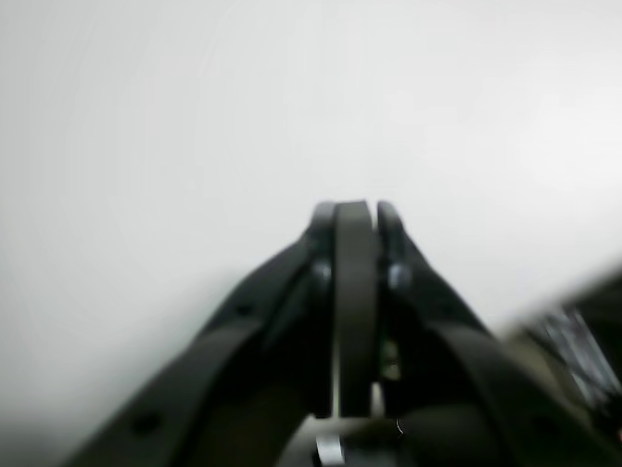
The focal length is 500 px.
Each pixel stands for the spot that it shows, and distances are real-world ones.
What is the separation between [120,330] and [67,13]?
0.114 metres

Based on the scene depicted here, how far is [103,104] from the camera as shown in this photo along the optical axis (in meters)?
0.181

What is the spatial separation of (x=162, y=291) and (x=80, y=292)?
3.0cm

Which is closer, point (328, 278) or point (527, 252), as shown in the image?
point (328, 278)

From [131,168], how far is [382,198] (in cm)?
8.7

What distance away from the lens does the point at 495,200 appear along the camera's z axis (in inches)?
5.99

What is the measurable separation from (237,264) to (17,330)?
82 mm

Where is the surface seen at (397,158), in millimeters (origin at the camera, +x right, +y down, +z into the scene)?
(28, -24, 159)

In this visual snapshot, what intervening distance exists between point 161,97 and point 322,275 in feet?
0.365

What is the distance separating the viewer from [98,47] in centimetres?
18.3

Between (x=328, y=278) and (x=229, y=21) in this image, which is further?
(x=229, y=21)

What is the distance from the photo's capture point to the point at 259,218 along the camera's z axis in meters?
0.167

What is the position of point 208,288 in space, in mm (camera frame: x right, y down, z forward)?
(-34, 18, 169)

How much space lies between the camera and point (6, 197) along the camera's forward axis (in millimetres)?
186

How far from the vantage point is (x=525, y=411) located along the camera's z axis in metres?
0.064

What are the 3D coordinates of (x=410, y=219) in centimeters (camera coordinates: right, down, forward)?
(3.2, -0.4, 15.8)

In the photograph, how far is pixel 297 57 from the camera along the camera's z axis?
16.8 cm

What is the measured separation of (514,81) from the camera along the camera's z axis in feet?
0.499

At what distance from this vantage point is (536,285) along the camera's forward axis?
14.8 centimetres

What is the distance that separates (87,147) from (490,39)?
139 millimetres
